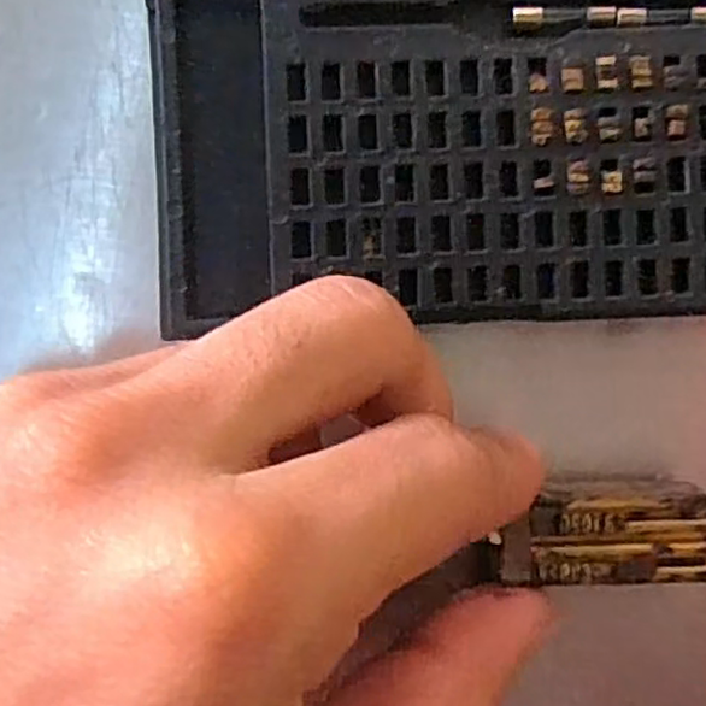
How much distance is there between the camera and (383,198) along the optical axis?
0.148 m

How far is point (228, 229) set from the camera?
0.146 metres

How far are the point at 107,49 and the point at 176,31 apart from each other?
2.4 centimetres

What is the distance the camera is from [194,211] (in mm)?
145

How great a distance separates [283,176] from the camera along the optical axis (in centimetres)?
14.5

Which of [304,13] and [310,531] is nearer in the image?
[310,531]

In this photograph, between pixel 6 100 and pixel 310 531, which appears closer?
pixel 310 531

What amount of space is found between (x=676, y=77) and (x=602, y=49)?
0.015 m

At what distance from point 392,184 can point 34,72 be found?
2.84 inches

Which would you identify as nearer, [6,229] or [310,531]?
[310,531]

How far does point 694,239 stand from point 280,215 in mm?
77

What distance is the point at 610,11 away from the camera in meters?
0.149

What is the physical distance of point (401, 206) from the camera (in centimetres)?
14.8

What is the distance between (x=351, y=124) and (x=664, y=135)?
0.058 metres

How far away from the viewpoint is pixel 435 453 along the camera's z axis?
0.113m

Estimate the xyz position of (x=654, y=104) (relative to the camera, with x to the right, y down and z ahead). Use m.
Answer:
(0.056, -0.046, 0.149)

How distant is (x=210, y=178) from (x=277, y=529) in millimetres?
76

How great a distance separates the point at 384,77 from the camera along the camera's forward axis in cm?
14.5

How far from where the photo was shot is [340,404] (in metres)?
0.118

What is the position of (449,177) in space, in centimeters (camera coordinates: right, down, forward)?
(1.8, -3.2, 14.8)

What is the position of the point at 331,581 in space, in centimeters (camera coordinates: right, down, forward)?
(-0.2, 2.4, 9.5)
